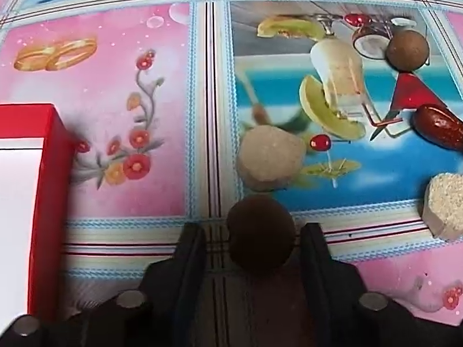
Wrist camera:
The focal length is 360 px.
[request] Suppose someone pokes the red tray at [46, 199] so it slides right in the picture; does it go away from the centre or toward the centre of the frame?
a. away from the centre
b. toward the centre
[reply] b
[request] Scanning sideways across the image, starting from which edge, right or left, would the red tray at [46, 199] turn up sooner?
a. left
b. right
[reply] a
